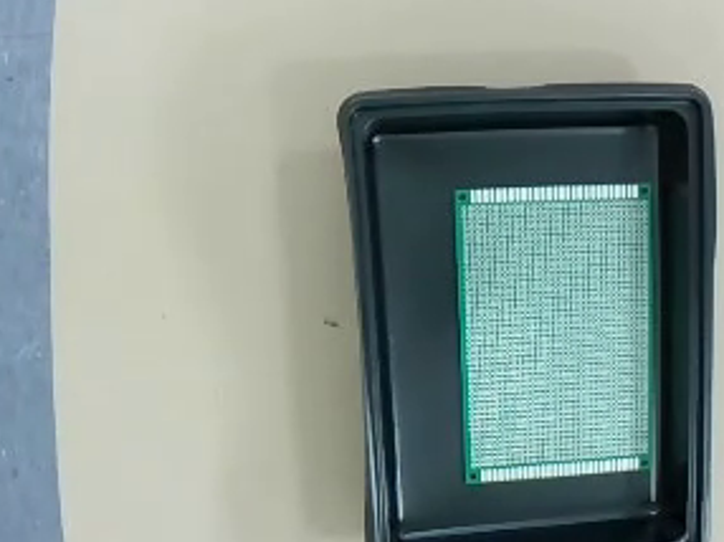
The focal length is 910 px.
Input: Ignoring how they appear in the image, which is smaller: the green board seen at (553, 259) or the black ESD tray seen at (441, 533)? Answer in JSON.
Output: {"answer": "green board"}
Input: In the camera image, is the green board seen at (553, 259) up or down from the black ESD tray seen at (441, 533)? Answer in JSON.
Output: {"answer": "up"}
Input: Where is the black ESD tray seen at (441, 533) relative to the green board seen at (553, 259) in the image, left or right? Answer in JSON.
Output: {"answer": "left"}
